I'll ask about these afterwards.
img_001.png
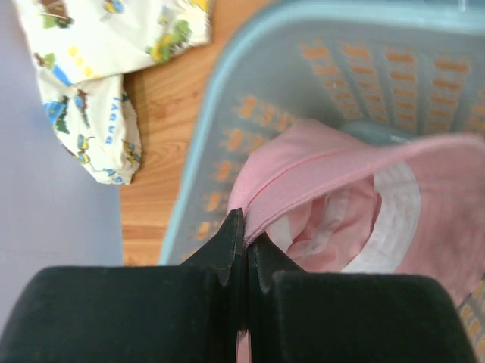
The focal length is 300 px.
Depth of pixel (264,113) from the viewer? 20.2 cm
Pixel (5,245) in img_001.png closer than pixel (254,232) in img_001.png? No
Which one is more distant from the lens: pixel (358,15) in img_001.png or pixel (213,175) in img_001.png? Pixel (213,175) in img_001.png
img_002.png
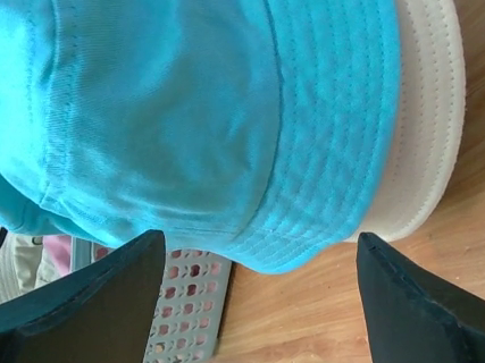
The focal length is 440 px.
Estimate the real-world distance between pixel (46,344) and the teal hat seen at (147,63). 10.5 cm
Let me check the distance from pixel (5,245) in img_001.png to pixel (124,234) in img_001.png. 15.0 cm
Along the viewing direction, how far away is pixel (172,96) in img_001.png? 41.9 cm
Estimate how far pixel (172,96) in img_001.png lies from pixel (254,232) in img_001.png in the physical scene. 35.7 cm
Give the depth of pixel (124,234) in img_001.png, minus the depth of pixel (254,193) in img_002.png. 28.0 cm
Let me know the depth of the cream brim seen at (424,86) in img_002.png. 17.9 cm
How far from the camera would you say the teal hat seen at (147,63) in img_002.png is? 15.6 cm
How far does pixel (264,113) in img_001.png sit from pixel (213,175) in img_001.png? 5.5 cm
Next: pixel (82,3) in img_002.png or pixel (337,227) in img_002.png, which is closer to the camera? Pixel (82,3) in img_002.png
